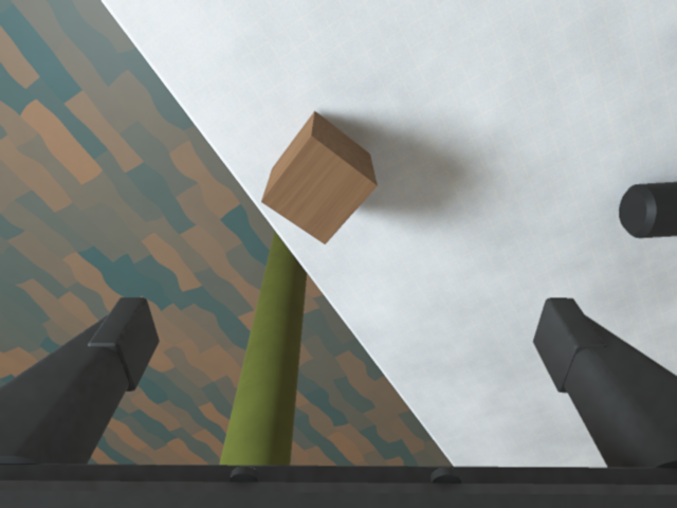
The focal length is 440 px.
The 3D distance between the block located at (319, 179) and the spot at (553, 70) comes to 13 centimeters.
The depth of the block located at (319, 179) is 20 centimeters.
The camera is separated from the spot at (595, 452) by 38 centimeters.
